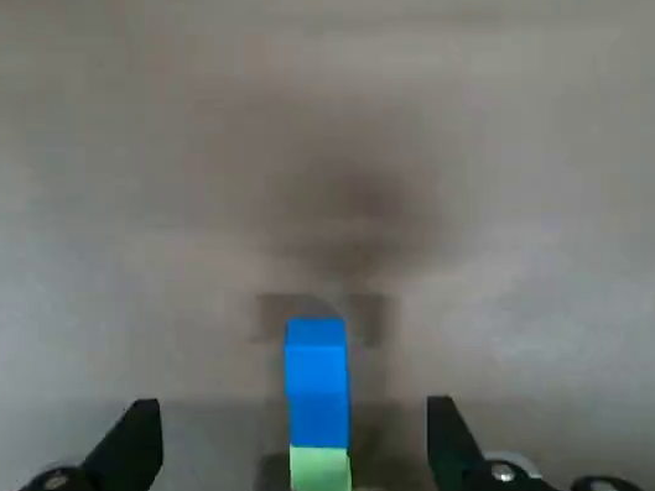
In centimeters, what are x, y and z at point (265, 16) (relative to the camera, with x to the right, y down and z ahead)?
(-1.8, -6.6, 13.7)

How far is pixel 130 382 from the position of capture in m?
0.175

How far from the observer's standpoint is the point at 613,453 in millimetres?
182

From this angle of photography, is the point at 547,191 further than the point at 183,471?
No

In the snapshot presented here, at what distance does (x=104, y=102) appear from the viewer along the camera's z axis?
14.5cm

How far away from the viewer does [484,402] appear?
17.6cm

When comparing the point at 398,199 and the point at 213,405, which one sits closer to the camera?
the point at 398,199

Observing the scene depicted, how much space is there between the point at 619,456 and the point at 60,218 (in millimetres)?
219

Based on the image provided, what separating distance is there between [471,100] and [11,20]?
13.8 centimetres

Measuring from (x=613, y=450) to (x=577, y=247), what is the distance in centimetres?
8.4

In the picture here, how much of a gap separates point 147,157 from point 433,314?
0.353 feet

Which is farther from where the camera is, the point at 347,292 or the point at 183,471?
the point at 183,471

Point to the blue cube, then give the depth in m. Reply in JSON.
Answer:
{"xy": [317, 380], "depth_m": 0.135}

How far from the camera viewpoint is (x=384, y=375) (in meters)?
0.173

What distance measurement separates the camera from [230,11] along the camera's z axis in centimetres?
13.7

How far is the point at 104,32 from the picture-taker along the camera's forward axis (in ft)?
0.454

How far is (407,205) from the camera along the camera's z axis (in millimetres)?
154

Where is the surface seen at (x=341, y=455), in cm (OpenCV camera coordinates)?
(0.4, 6.2, 14.3)
